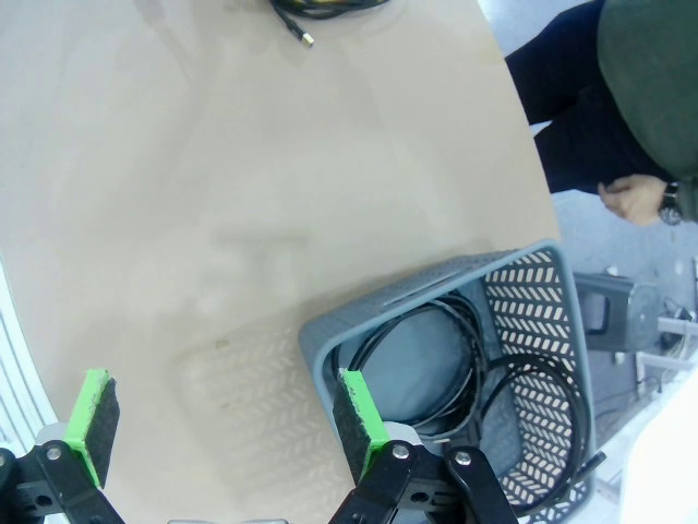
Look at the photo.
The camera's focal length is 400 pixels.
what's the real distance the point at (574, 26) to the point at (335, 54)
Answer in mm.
419 millimeters.
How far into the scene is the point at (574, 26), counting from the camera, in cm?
46.4 centimeters.
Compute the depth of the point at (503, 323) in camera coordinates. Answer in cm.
38.8 centimeters.
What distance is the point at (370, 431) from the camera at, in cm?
9.4 centimeters.
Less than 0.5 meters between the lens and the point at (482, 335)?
Yes.
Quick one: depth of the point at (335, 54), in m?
0.352 meters.
